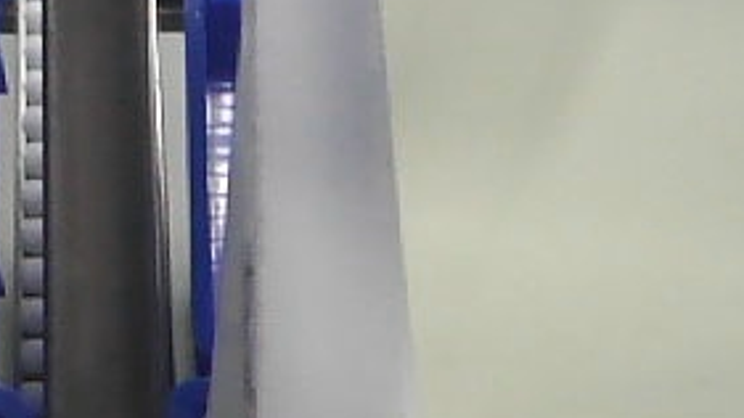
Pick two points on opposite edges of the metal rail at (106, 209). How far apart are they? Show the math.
Real span ≈ 3.8 cm
Edges: (48, 210), (160, 209)
Apparent span = sqrt((160 - 48)^2 + (210 - 209)^2) = 112 px
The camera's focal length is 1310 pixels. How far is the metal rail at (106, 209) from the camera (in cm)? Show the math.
Depth = focal length * real span / apparent span = 1310 * 3.8 / 112 = 44.4 cm
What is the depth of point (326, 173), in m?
0.124
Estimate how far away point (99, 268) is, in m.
0.447
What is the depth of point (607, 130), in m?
0.273
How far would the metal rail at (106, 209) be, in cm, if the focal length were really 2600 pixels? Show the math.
Depth = focal length * real span / apparent span = 2600 * 3.8 / 112 = 88.2 cm
